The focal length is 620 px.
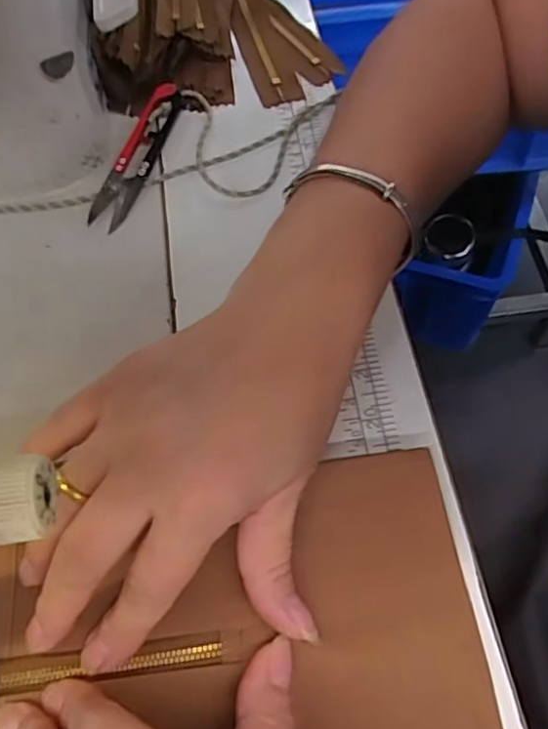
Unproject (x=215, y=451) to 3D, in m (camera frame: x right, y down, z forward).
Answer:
(-0.020, 0.029, 0.205)

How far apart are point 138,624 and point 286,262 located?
0.467ft

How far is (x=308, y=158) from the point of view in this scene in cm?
36.7

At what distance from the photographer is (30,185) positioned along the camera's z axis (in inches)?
13.74

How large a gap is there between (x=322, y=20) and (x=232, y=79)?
18.6cm

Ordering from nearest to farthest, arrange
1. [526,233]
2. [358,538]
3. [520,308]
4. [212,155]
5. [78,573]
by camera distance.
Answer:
[78,573], [358,538], [212,155], [526,233], [520,308]

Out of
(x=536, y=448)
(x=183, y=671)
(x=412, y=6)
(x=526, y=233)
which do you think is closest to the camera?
(x=183, y=671)

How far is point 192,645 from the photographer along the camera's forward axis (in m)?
0.237

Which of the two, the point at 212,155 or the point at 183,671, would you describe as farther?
the point at 212,155

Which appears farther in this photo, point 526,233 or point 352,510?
point 526,233

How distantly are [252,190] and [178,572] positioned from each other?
219 mm

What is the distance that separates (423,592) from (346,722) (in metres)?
0.055

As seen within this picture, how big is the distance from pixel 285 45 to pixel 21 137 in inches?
7.21

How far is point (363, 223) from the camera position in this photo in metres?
0.250

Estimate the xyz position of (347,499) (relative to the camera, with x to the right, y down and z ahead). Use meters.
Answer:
(0.030, 0.057, 0.262)

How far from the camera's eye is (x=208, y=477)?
203 mm

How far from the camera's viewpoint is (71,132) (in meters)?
0.337

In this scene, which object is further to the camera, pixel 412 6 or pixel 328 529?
pixel 412 6

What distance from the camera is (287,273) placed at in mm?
232

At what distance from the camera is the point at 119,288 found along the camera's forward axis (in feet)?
1.063

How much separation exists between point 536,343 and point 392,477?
0.949 m

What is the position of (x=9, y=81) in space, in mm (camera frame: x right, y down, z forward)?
(-126, -135, 294)

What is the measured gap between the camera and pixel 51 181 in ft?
1.152
